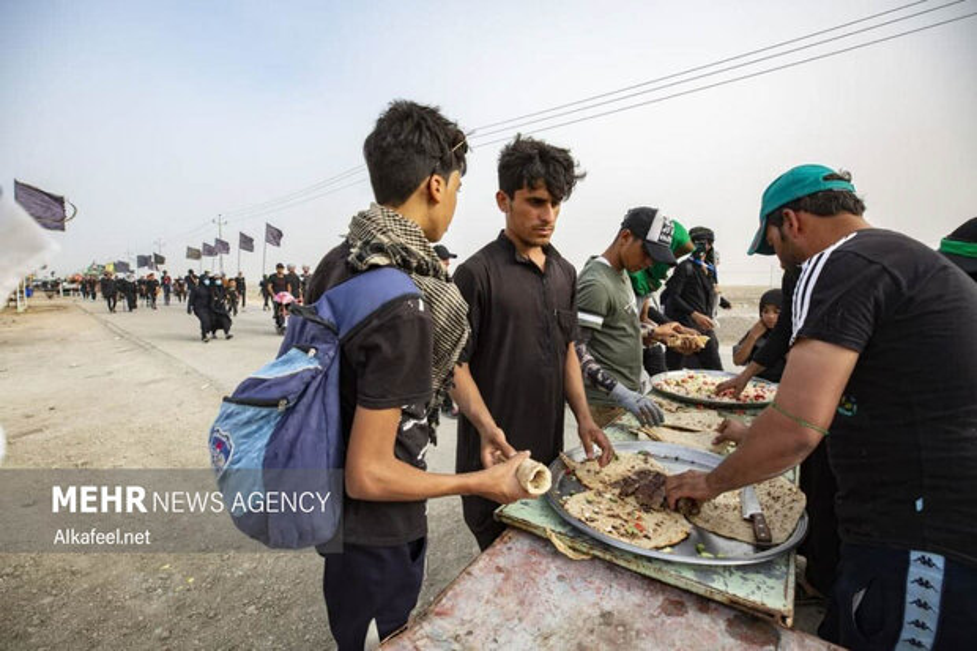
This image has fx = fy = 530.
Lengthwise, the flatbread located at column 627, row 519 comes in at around 253 millimeters.
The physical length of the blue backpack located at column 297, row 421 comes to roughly 449 millimeters.
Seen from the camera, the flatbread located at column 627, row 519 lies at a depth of 1080 millimeters.
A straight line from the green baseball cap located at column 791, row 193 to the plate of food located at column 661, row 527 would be 779 millimeters long.
